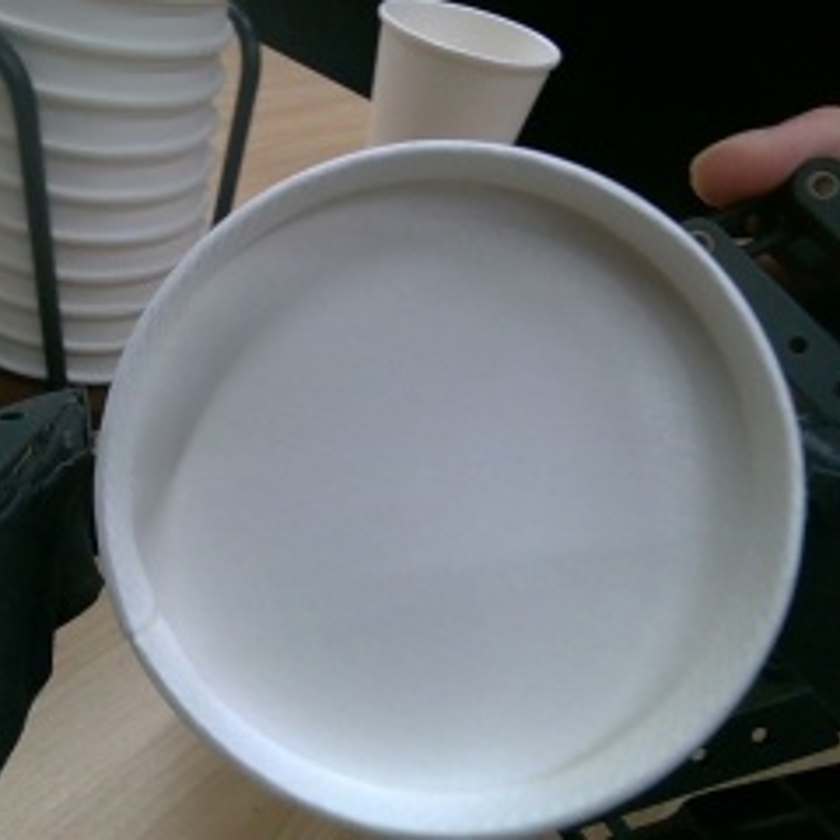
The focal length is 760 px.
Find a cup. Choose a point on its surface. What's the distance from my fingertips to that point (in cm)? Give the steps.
Where the fingertips would meet: pixel (382, 470), depth ~ 11.4 cm
Cup: pixel (453, 477), depth ~ 8.5 cm
Ahead = object depth - fingertip depth = 8.5 - 11.4 = -2.9 cm
Right of the fingertips ~ 0.5 cm
Down from the fingertips ~ -0.1 cm
Distance = sqrt(ahead**2 + right**2 + down**2) = sqrt((-2.9)**2 + 0.5**2 + (-0.1)**2) = 2.9 cm
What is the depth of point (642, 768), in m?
0.075
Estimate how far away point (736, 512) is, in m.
0.080
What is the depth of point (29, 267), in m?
0.234
